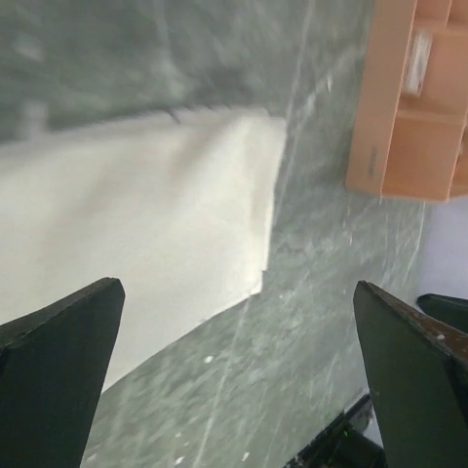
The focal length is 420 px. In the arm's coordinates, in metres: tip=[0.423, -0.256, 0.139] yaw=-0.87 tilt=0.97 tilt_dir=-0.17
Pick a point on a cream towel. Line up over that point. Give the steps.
Cream towel: at (130, 200)
Where the gripper would land: (73, 217)
Error right in the picture ≈ 0.034 m
Error up in the picture ≈ 0.004 m
Picture right, in the arm's axes = (cos(yaw), sin(yaw)) = (cos(-0.87), sin(-0.87)) = (0.645, -0.764)
Picture up, in the arm's axes = (-sin(yaw), cos(yaw)) = (0.764, 0.645)
Move = error right × picture right + error up × picture up = 0.034 × (0.645, -0.764) + 0.004 × (0.764, 0.645) = (0.025, -0.023) m
New position = tip + move = (0.423, -0.256) + (0.025, -0.023) = (0.448, -0.279) m
Distance to move = √(0.025² + (-0.023)²) = 0.034 m
Lined up already (within 0.02 m)? 0.034 ≥ 0.02, so no
